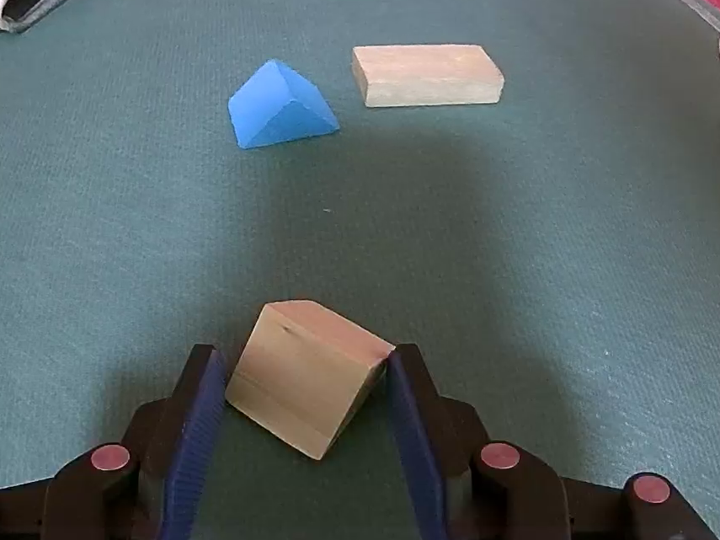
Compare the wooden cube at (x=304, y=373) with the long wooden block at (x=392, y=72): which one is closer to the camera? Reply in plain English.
It looks like the wooden cube is nearer.

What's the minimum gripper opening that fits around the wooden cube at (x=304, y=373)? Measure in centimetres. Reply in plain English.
It measures about 3.0cm.

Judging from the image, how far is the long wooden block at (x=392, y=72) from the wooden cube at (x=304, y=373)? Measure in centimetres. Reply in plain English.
It's about 13.3cm.

